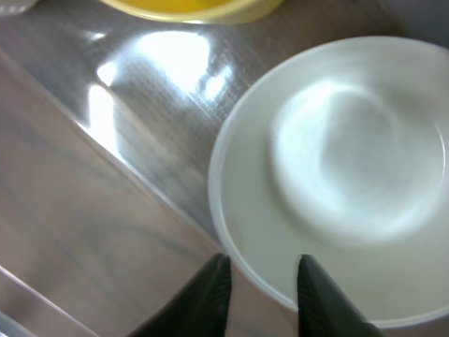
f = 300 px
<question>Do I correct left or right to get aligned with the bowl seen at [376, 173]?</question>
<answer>right</answer>
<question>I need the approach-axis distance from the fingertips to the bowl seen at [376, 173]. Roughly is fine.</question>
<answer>7 cm</answer>
